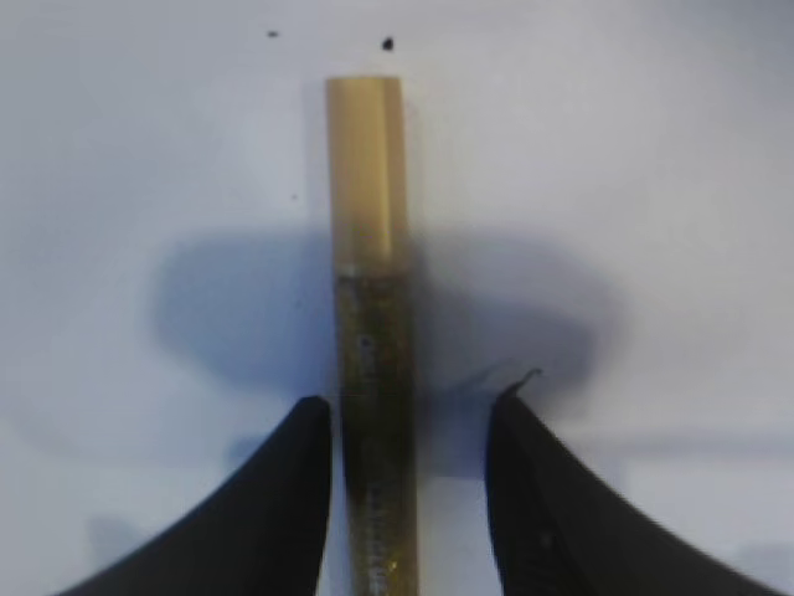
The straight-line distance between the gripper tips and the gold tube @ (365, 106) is 6.4 centimeters.
